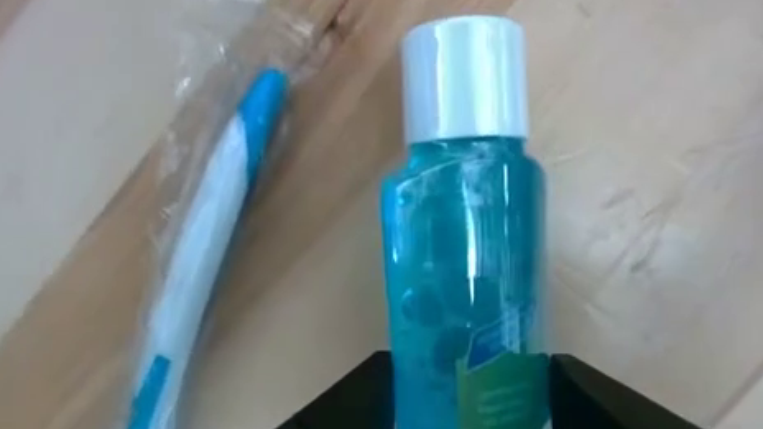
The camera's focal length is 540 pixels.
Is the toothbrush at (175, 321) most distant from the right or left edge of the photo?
Right

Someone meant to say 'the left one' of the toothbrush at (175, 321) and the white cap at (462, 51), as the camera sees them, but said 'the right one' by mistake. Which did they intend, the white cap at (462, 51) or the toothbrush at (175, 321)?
The toothbrush

